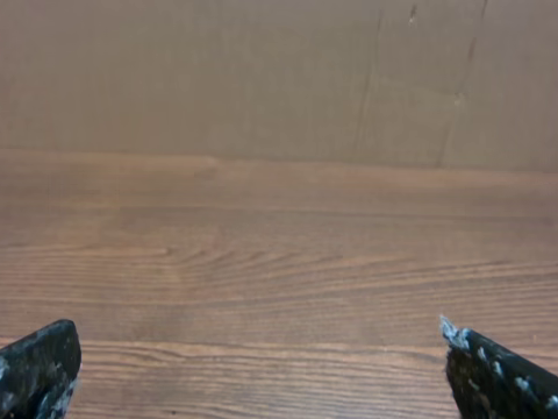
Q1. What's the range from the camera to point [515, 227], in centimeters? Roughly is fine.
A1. Maybe 49 cm.

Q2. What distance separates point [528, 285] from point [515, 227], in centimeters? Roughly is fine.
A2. Roughly 12 cm in a straight line.

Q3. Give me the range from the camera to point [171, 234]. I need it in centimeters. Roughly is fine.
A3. Somewhere near 43 cm.

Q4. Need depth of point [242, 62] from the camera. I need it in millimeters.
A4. I'd estimate 560 mm.

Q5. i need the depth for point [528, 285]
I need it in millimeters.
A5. Close to 390 mm.

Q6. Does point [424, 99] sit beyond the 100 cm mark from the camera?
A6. No

